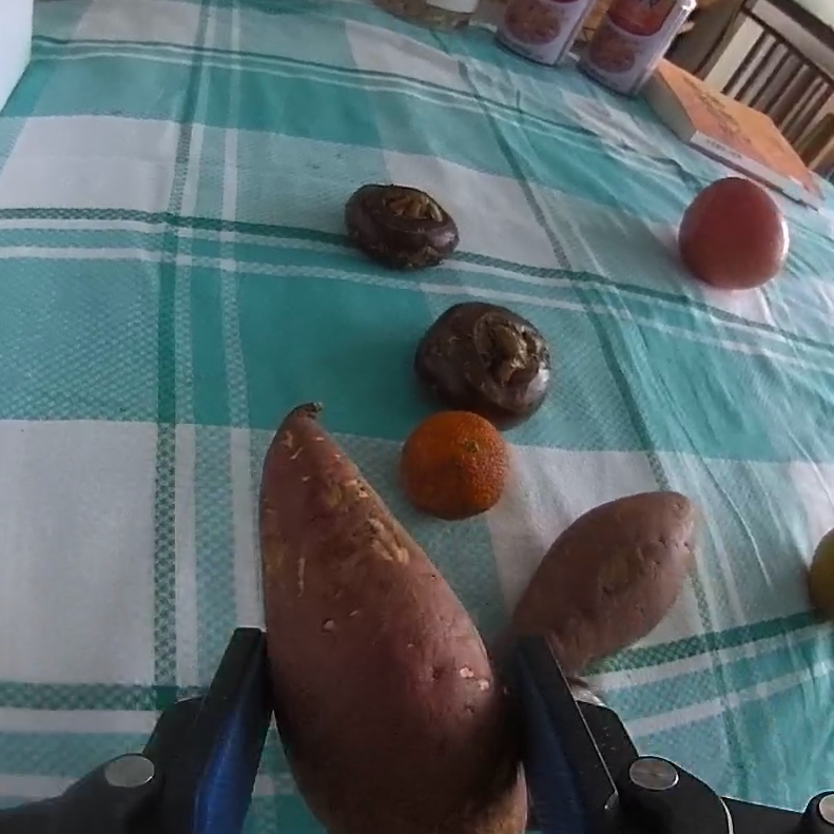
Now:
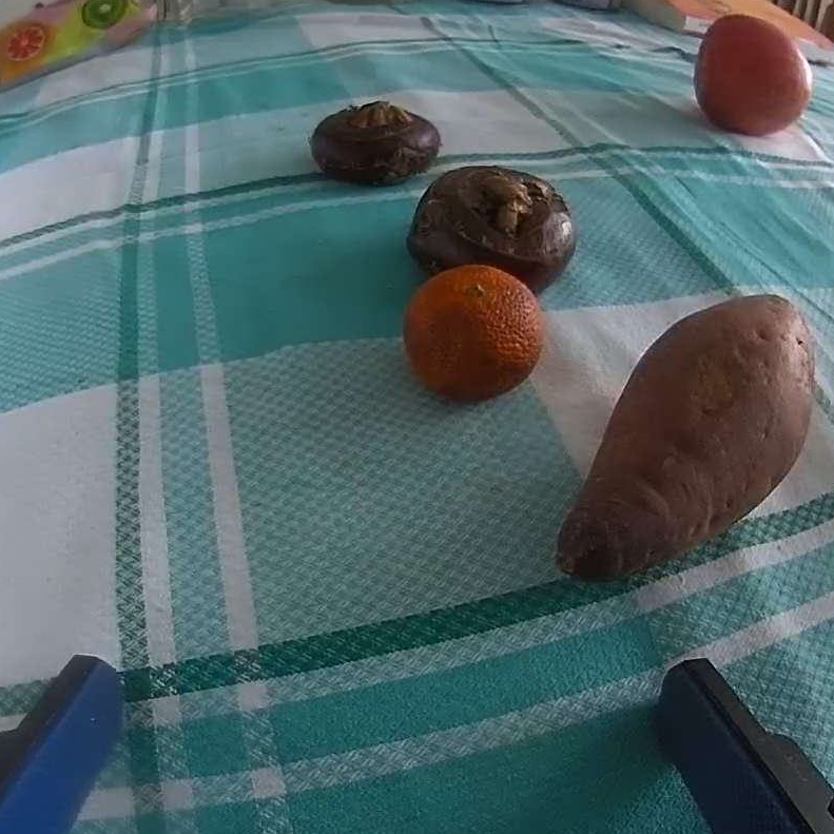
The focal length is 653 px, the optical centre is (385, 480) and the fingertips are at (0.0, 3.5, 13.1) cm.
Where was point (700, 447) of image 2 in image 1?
[595, 615]
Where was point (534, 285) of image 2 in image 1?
[508, 428]
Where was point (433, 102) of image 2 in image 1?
[454, 179]
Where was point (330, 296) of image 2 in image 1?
[345, 386]
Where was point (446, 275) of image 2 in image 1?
[450, 417]
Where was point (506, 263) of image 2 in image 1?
[494, 411]
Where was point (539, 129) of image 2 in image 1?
[538, 239]
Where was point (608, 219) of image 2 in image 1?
[573, 360]
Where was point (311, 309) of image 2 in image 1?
[328, 395]
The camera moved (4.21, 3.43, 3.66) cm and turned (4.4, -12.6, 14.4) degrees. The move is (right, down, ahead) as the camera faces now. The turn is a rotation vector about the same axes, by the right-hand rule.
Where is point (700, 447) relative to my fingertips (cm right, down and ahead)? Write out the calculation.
Same point in image 1: (595, 615)
Lens distortion: noticeable, but triangulation still works here
Corrected for the turn = (595, 615) rotated by (-4.4, 12.6, -14.4) degrees = (811, 602)
Shift in y = 602 - 447 = 155 px
Pixels from centre = 602 - 480 = 122 px
Depth = (focal length × move down - pixels from centre × move ahead) / shift = (653 × 3.43 - 122 × 3.66) / 155 = (2239.79 - 446.52) / 155 = 1793.27 / 155 = 11.6 cm
Right of the camera ≈ 6.2 cm
Down from the camera ≈ -0.6 cm
Offset = (right, down, depth) - fingertips = (6.2, -0.6, 11.6) - (0.0, 3.5, 13.1) = (6.2, -4.1, -1.5) cm
Would closing now pinch that exact spot? no
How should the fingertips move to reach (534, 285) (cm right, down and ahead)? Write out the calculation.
Same point in image 1: (508, 428)
Lens distortion: small
Corrected for the turn = (508, 428) rotated by (-4.4, 12.6, -14.4) degrees = (651, 427)
Shift in y = 427 - 285 = 142 px
Pixels from centre = 427 - 480 = -53 px
Depth = (focal length × move down - pixels from centre × move ahead) / shift = (653 × 3.43 - (-53) × 3.66) / 142 = (2239.79 - (-193.98)) / 142 = 2433.77 / 142 = 17.1 cm
Right of the camera ≈ 4.1 cm
Down from the camera ≈ -5.4 cm
Offset = (right, down, depth) - fingertips = (4.1, -5.4, 17.1) - (0.0, 3.5, 13.1) = (4.1, -8.9, 4.0) cm
Would closing now pinch that exact spot? no
